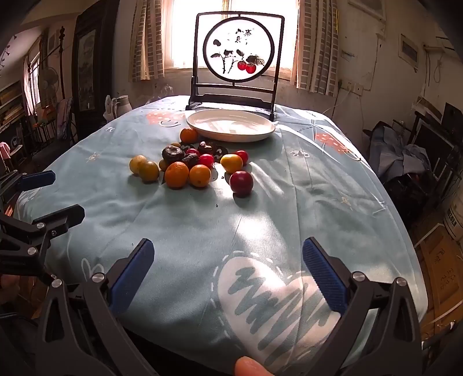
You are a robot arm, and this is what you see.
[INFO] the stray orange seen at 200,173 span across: 3.6 cm.
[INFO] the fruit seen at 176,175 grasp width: 4.1 cm.
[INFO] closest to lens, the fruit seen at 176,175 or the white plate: The fruit.
